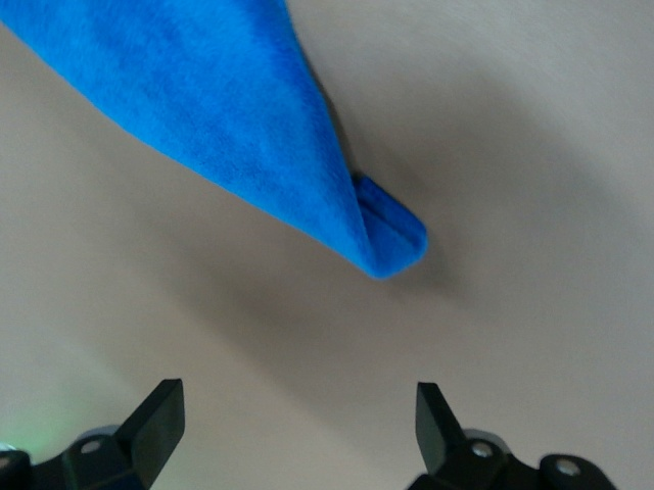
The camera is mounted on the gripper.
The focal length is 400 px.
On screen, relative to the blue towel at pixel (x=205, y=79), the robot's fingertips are lower.
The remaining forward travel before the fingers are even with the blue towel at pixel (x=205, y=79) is 4.4 cm.
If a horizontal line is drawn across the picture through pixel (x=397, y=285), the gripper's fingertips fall below it.
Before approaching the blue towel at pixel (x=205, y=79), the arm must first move 4.9 cm left and 13.7 cm up.
